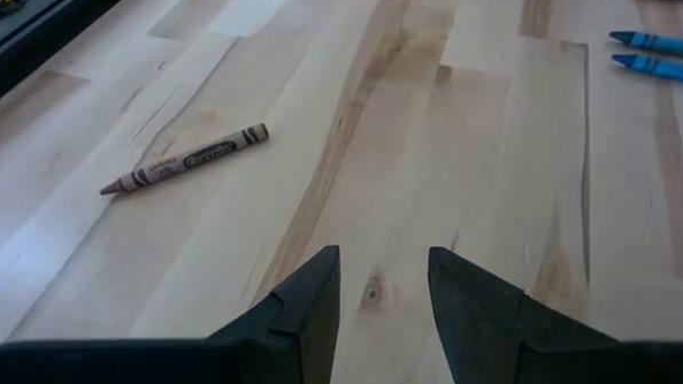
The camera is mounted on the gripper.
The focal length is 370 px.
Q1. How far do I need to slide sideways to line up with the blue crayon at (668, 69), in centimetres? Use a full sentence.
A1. Laterally, the blue crayon at (668, 69) lies away from the gripper tips by 17.3 centimetres right.

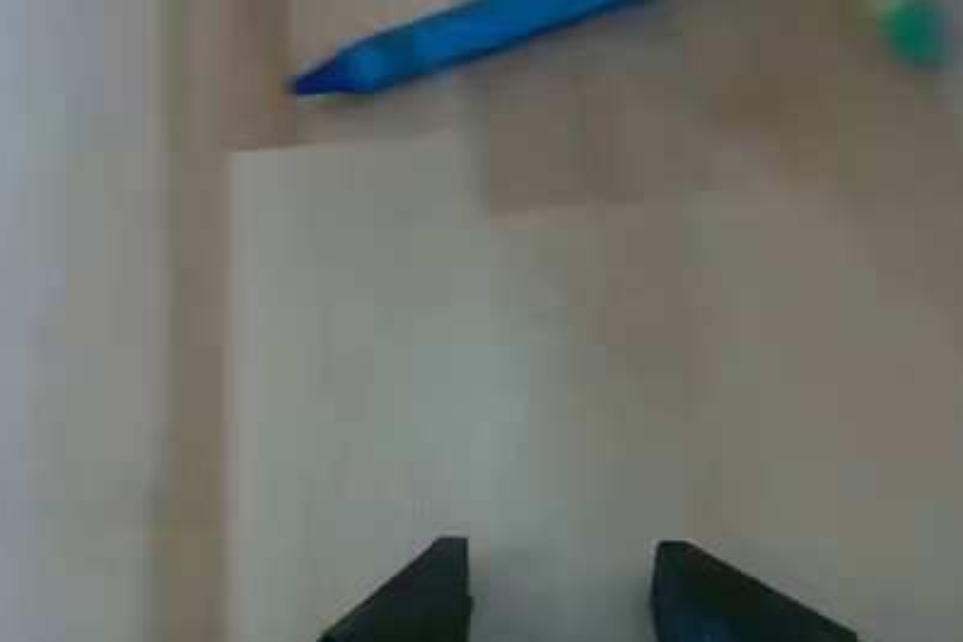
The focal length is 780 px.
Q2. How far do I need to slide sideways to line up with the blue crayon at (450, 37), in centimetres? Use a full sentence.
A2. Laterally, the blue crayon at (450, 37) lies away from the gripper tips by 1.9 centimetres left.

